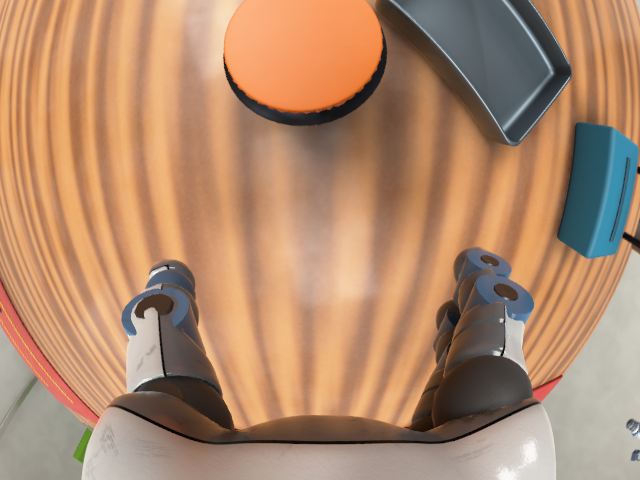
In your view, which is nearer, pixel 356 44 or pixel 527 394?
pixel 527 394

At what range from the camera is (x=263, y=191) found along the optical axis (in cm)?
16.2

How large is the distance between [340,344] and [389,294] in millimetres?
69

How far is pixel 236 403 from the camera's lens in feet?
0.900

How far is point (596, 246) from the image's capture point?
124mm

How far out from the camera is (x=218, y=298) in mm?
199

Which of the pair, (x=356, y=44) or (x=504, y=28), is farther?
(x=504, y=28)

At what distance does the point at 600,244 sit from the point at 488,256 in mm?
185

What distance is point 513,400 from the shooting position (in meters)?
0.032

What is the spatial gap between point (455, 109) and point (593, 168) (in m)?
0.147

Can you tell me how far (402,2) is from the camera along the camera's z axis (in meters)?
0.104

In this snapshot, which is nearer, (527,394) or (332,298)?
(527,394)

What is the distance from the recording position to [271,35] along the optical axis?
2.74 inches

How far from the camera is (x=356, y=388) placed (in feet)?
0.831

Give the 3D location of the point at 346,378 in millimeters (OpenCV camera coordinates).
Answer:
(29, 150, 244)

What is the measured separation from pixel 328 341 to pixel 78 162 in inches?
11.36

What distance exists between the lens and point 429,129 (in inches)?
5.66

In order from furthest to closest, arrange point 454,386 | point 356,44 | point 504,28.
point 504,28 > point 356,44 > point 454,386

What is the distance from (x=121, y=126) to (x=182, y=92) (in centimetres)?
6.1

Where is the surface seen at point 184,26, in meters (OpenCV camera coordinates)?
(-0.093, -0.147, 0.110)

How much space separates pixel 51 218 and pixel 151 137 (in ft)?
0.616

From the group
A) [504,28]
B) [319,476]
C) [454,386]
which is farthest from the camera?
[504,28]

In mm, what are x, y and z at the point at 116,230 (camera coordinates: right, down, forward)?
(-181, -8, 172)
